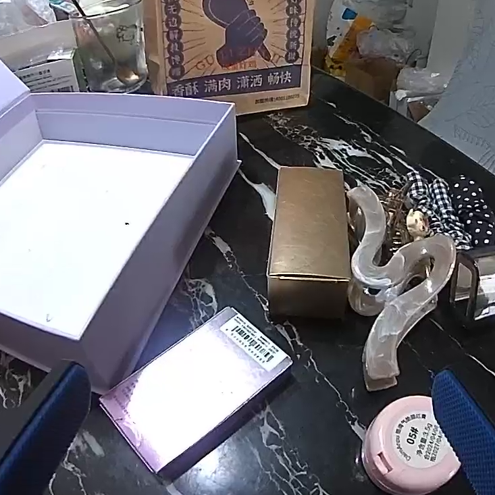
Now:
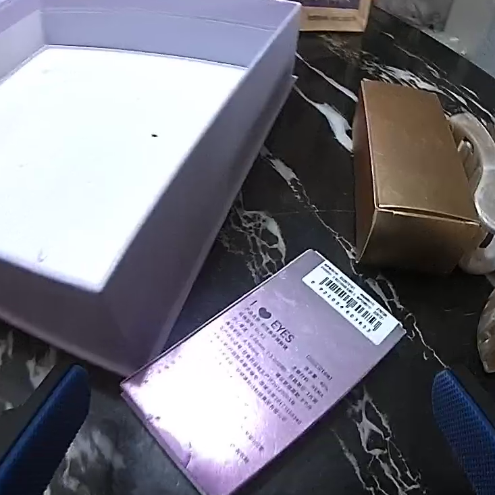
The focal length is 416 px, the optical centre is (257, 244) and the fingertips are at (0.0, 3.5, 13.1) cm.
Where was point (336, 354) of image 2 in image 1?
[238, 379]
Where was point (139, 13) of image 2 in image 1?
[111, 116]
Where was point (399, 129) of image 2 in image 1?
[299, 209]
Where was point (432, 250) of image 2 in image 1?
[322, 301]
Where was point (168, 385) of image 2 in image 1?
[128, 399]
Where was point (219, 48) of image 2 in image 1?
[174, 141]
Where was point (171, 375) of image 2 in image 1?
[130, 393]
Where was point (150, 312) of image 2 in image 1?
[118, 352]
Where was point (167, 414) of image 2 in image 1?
[128, 419]
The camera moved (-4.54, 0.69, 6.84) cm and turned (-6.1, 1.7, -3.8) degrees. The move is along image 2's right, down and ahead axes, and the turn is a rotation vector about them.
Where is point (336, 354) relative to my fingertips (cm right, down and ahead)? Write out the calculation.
Match in image 1: (238, 379)
Lens distortion: small
Without the rotation = (238, 379) rotated by (6.1, -1.7, 3.8) degrees = (219, 330)
Disparity in x = 219 - 336 = -117 px
Pixels from centre = 219 - 257 = -38 px
Depth = (focal length * move right - pixels from centre * move ahead) / disparity = (416 * (-4.54) - (-38) * 6.84) / (-117) = (-1888.64 - (-259.92)) / (-117) = -1628.72 / (-117) = 13.9 cm
Right of the camera = (x - centre x) * depth / focal length = (336 - 257) * 13.9 / 416 = 2.6 cm
Down from the camera = (y - centre y) * depth / focal length = (354 - 244) * 13.9 / 416 = 3.7 cm
Offset = (right, down, depth) - fingertips = (2.6, 3.7, 13.9) - (0.0, 3.5, 13.1) = (2.6, 0.2, 0.8) cm
Between the fingers? maybe
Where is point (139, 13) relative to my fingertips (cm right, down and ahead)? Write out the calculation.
Match in image 1: (111, 116)
Lens distortion: too large to triangulate
Estimated depth ~ 25.7 cm
Right of the camera ~ -8.5 cm
Down from the camera ~ -16.6 cm
Offset = (right, down, depth) - fingertips = (-8.5, -16.6, 25.7) - (0.0, 3.5, 13.1) = (-8.5, -20.1, 12.6) cm
Between the fingers? no
